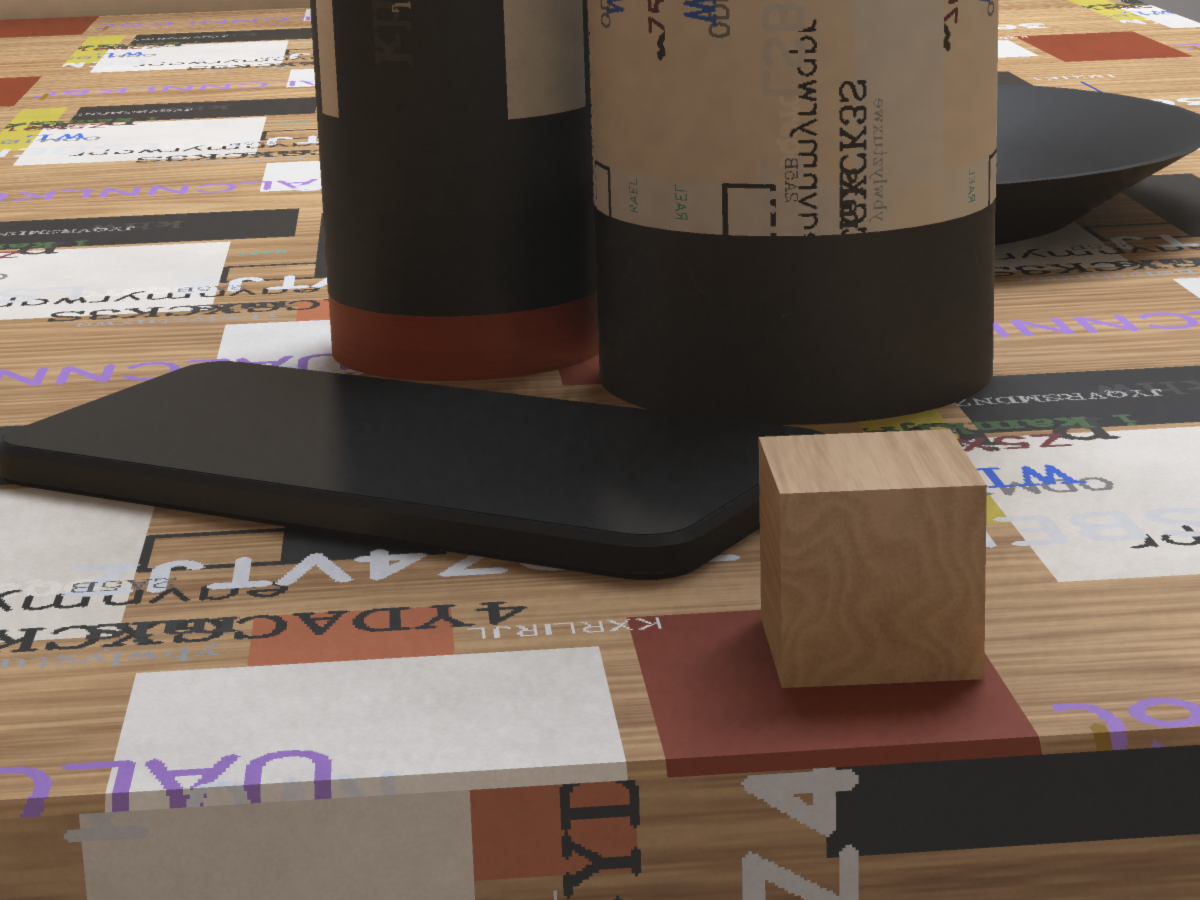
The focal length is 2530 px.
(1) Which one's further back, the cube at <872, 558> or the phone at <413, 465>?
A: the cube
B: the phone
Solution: B
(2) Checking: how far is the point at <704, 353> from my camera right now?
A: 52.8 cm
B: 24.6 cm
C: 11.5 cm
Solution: A
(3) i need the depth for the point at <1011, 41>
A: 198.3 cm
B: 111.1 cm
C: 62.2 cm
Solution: B
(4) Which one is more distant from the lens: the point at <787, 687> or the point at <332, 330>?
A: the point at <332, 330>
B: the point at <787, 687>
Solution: A
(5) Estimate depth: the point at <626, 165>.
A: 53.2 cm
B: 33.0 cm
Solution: A
